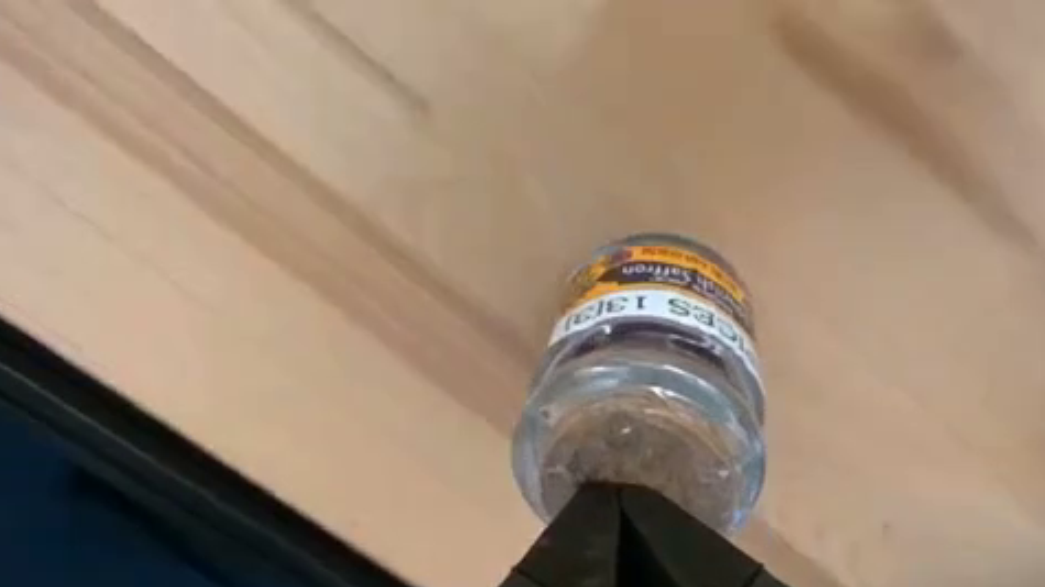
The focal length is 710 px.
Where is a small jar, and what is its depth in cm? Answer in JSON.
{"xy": [647, 399], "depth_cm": 9.8}
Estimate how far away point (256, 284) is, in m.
0.125
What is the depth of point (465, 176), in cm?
11.2
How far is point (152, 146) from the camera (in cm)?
11.3
